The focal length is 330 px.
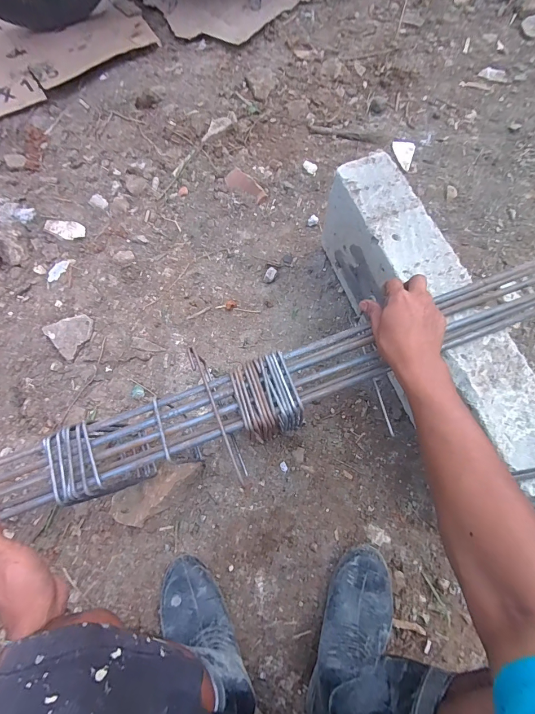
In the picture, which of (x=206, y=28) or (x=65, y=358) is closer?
(x=65, y=358)

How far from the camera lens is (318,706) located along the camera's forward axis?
0.459 meters

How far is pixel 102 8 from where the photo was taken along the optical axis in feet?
3.404

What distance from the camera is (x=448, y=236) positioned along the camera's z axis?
0.785m

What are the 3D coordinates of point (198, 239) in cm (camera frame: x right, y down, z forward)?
(-16.3, -28.0, 79.1)

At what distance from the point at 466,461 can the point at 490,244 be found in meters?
0.678

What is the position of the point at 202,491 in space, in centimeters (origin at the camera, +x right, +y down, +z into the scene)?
(-11.8, 24.4, 60.2)

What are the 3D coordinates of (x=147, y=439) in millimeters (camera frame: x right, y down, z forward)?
(-154, 107, 428)

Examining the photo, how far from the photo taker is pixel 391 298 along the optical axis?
0.386m

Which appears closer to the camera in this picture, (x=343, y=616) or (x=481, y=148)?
(x=343, y=616)

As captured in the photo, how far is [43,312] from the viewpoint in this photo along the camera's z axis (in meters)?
0.715

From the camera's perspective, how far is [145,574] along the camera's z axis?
1.832ft

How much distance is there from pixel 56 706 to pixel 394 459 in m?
0.557

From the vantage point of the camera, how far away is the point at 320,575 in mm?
556

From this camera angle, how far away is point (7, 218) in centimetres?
78.6

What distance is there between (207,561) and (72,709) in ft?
1.420

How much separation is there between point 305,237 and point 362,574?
0.673 meters

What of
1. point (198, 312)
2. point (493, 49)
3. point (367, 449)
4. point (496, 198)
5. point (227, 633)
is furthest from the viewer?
point (493, 49)

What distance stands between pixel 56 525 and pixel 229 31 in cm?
137.9

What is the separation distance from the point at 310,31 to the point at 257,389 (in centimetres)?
122.5

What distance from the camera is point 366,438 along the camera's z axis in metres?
0.631

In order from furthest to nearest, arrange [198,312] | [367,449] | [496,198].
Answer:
[496,198], [198,312], [367,449]

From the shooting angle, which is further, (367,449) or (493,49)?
(493,49)
